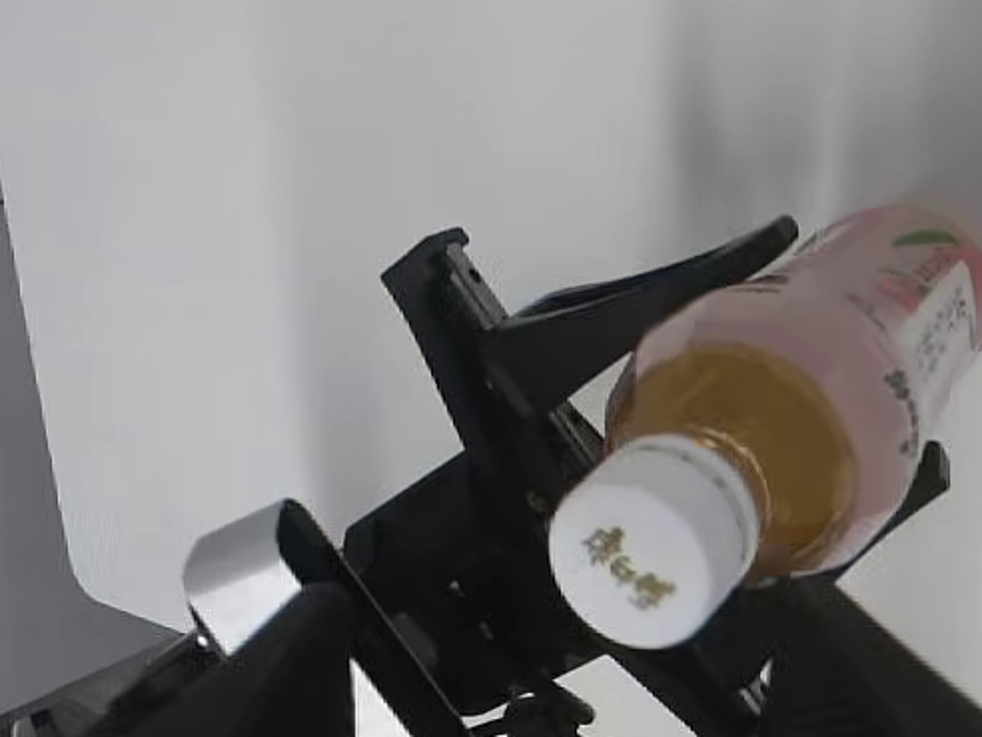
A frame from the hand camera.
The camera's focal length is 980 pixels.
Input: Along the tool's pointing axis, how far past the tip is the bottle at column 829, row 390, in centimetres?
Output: Something like 4.4cm.
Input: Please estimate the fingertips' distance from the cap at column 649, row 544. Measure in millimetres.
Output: 18mm in a straight line.
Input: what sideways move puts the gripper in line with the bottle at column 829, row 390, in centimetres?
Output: Looks like 4.3cm right.
